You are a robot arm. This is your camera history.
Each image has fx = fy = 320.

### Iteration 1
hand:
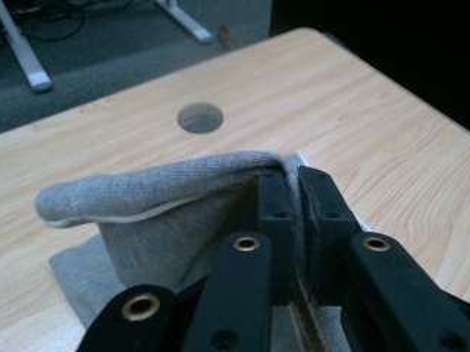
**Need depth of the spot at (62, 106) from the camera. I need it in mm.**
1290


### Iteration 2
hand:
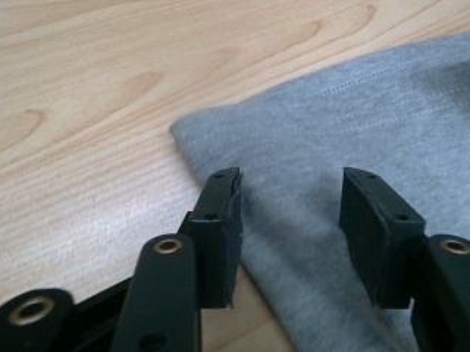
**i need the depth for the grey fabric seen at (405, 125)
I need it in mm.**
119


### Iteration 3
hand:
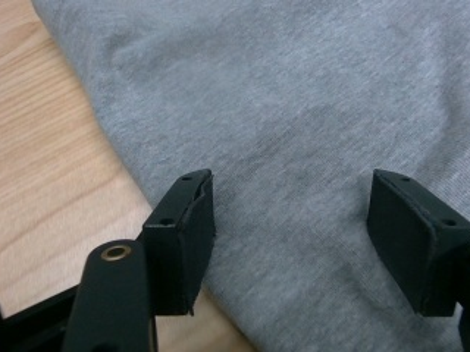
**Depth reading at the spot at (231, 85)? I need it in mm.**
120

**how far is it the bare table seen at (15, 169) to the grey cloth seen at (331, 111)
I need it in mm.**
120

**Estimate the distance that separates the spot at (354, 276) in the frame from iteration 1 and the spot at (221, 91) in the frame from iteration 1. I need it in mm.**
338

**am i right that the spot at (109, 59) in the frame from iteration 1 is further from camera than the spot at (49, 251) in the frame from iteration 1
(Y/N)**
Y


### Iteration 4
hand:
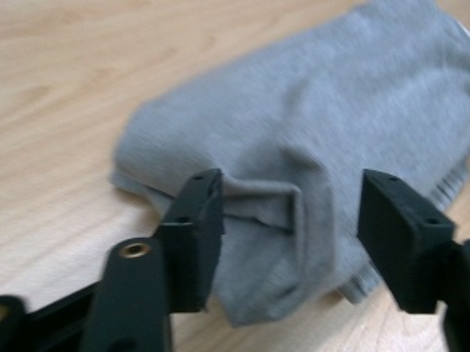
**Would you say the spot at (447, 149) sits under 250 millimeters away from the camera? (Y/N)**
Y

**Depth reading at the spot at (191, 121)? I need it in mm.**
157

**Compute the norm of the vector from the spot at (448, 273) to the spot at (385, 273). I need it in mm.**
16

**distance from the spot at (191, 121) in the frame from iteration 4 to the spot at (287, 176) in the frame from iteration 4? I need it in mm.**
56

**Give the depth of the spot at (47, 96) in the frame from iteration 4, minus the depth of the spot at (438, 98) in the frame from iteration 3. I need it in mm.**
86

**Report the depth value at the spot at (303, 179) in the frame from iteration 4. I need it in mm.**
127

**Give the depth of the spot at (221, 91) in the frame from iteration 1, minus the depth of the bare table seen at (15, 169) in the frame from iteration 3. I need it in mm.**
253

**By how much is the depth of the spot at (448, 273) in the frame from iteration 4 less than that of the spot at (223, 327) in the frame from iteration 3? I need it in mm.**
24

